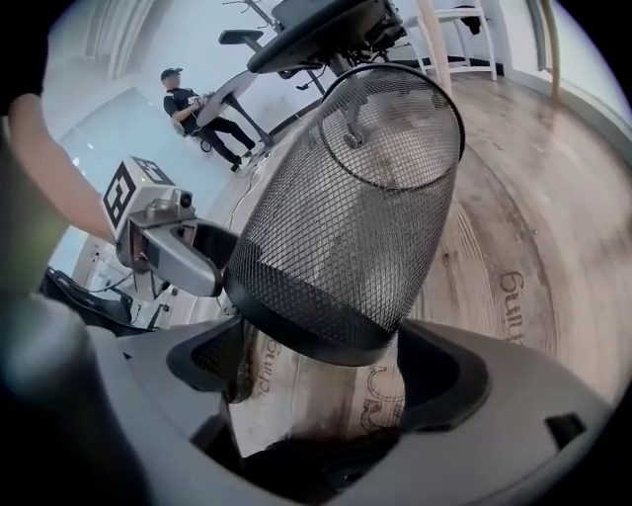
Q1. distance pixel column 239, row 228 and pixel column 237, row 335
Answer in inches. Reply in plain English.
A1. Roughly 26.9 inches.

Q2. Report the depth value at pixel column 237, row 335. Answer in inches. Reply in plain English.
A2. Around 2.8 inches.

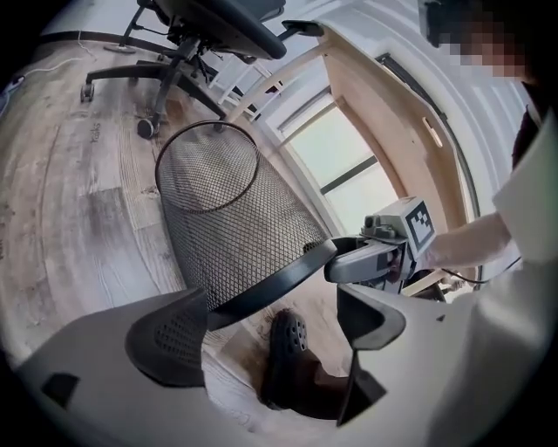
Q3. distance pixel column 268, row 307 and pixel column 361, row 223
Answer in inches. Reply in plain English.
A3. Roughly 54.5 inches.

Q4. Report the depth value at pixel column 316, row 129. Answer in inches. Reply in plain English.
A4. Around 50.1 inches.

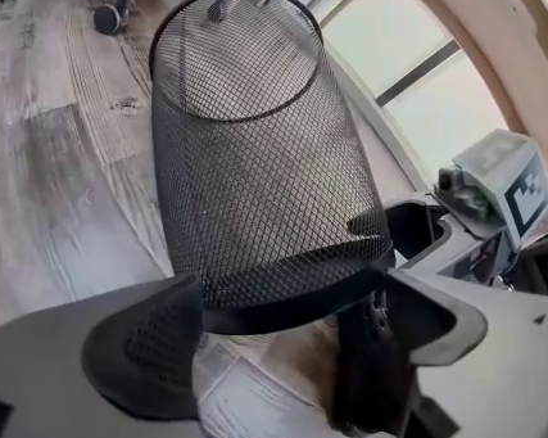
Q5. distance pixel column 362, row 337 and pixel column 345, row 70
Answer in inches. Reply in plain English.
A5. Roughly 51.5 inches.

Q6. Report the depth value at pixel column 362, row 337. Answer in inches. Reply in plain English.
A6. Around 10.7 inches.

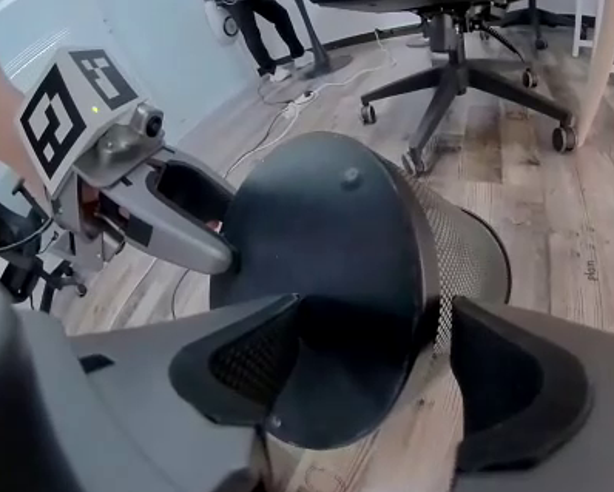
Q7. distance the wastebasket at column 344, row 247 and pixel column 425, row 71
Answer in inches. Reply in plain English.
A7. Roughly 28.0 inches.

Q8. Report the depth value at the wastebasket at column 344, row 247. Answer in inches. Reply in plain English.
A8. Around 4.4 inches.

